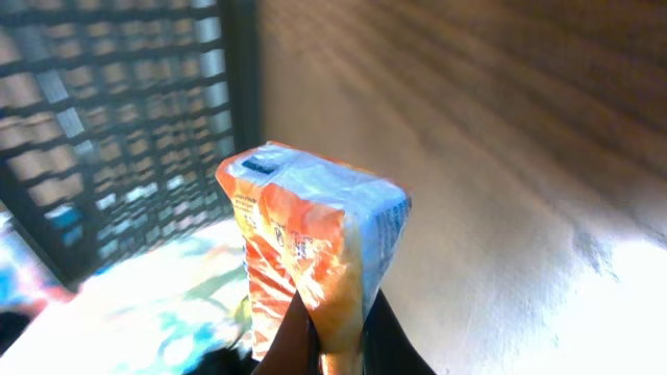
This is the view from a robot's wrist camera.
pixel (393, 151) z distance from camera	18.9 centimetres
the packet at (312, 234) camera range	6.6 centimetres
pixel (248, 47) depth value	36.0 centimetres
range offset pixel (424, 224) behind pixel (427, 100)	2.5 centimetres
pixel (150, 22) camera distance	29.1 centimetres
depth reading for pixel (522, 69)	11.2 centimetres
range the packet at (312, 234) to pixel (427, 100)	11.2 centimetres
distance pixel (150, 22) to pixel (522, 69)	30.2 centimetres
